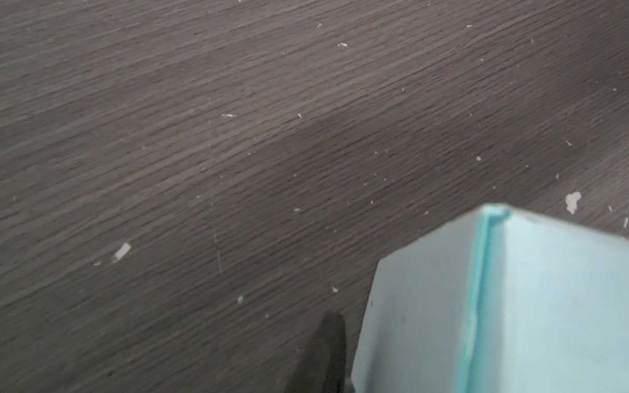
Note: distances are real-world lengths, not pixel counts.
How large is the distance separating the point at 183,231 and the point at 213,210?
0.041 feet

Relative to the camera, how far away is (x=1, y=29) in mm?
165

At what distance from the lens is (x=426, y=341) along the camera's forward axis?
0.236 ft

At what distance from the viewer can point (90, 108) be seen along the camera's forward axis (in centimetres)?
15.8

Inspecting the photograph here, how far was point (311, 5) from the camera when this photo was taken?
0.164 meters

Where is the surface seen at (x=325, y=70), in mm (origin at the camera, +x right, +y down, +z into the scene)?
(6, -56, 158)

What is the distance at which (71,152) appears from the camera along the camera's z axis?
0.509 ft

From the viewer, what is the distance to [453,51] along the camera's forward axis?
158mm

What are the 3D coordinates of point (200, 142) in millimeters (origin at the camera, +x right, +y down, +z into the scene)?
(-46, -22, 154)

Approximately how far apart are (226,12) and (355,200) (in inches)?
4.06

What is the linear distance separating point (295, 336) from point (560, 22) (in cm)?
19.8

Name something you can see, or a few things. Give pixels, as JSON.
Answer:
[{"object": "cardboard", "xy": [628, 351]}]

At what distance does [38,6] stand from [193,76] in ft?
0.238

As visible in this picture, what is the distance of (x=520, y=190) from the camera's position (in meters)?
0.146

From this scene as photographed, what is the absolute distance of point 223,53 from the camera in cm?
16.1
